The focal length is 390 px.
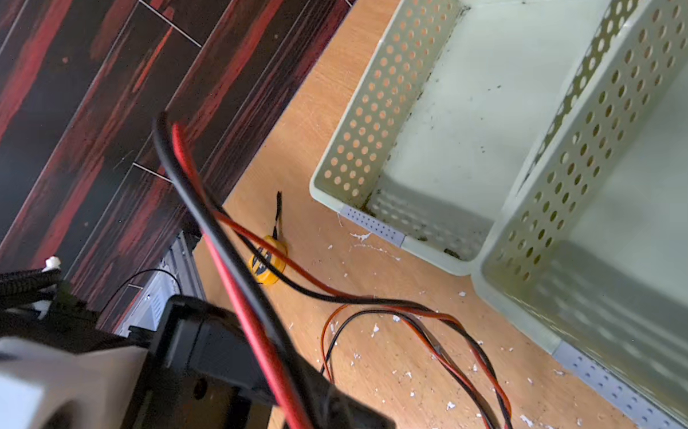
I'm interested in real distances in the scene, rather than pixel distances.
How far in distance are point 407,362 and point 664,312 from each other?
191mm

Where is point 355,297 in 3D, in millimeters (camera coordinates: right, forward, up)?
(11, 421, -83)

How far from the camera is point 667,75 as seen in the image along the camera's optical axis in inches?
11.63

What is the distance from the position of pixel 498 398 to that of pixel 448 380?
42 millimetres

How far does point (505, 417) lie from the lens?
302mm

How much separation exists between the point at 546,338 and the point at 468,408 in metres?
0.123

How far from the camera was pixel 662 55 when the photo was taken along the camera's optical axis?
0.924 feet

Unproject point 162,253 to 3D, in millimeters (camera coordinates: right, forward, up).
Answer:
(-376, 767, -74)

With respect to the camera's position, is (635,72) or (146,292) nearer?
(635,72)

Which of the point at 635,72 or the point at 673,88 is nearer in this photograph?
the point at 635,72

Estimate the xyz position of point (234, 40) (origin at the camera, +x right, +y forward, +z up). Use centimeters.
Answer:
(-19.3, 64.5, 28.6)

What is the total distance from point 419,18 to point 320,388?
1.418 ft

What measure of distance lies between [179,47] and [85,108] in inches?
6.93

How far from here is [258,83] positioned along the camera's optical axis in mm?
703

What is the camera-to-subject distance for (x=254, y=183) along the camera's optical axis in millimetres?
650

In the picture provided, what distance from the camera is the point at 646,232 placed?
0.284 meters

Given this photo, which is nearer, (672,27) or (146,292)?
(672,27)

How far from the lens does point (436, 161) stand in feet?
1.380

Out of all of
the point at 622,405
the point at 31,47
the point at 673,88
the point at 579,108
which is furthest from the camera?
the point at 31,47

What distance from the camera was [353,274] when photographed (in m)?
0.442

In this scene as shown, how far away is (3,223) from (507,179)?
2.448ft

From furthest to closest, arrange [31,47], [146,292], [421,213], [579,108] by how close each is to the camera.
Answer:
[146,292], [31,47], [421,213], [579,108]

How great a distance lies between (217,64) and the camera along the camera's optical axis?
647 millimetres
